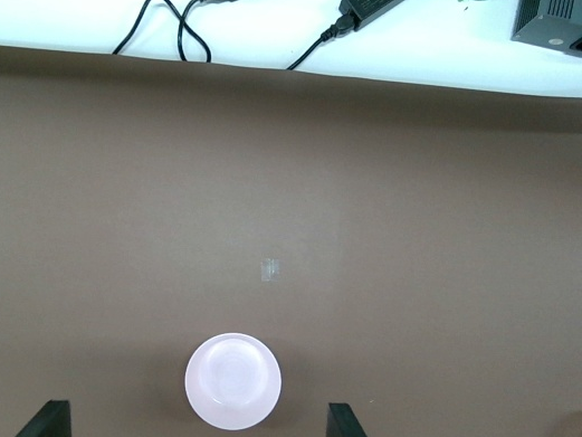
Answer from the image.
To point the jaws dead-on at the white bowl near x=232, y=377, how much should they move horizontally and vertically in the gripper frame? 16mm right; 147mm down.
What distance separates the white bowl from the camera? 578mm.
